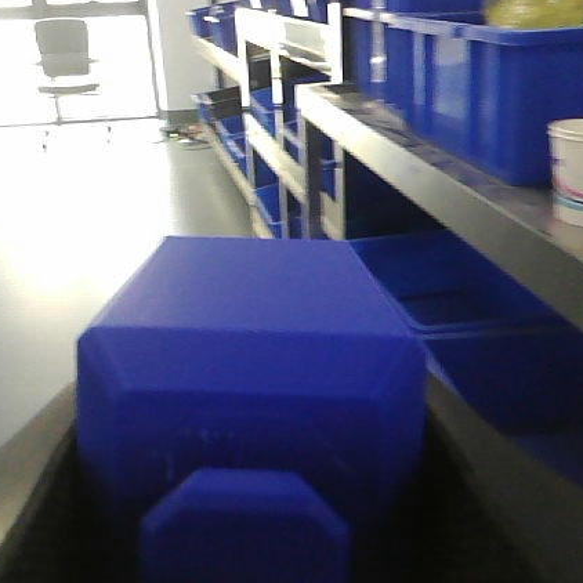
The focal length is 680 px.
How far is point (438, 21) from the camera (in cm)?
94.3
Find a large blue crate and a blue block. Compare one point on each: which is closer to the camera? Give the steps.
Large blue crate: at (489, 86), depth ≈ 82.9 cm
Blue block: at (235, 531), depth ≈ 8.0 cm
Compare the depths: 8.0 < 82.9
Answer: blue block
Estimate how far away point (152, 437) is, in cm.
8.6
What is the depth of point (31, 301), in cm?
280.1
